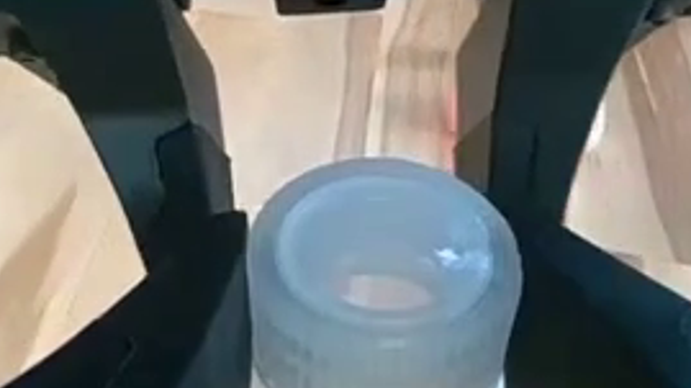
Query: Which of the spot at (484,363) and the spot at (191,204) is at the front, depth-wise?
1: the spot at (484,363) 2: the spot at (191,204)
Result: 1
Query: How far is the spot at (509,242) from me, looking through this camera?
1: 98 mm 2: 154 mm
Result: 1
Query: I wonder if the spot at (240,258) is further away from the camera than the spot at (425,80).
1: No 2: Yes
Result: 1
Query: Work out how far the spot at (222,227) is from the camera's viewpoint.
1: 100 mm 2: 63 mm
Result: 1
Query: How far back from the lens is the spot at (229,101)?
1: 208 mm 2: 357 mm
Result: 2
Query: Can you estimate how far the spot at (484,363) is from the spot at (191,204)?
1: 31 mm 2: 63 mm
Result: 2
